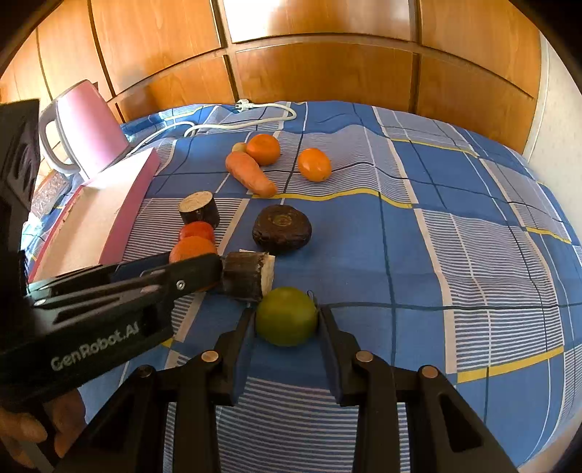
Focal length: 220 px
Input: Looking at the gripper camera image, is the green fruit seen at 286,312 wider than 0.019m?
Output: yep
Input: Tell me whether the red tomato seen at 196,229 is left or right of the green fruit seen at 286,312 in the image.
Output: left
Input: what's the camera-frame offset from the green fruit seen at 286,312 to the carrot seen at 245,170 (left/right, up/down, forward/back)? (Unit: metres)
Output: left by 0.041, up by 0.115, forward by 0.109
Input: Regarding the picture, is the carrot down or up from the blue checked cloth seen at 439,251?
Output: up
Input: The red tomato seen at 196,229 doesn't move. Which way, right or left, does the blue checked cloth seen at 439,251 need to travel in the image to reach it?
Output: left
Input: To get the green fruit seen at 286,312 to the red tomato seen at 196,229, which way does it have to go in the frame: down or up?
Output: up
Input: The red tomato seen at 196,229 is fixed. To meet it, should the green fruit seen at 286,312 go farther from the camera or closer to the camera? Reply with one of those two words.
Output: farther
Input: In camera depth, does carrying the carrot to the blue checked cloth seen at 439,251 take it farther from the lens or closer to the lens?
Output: closer
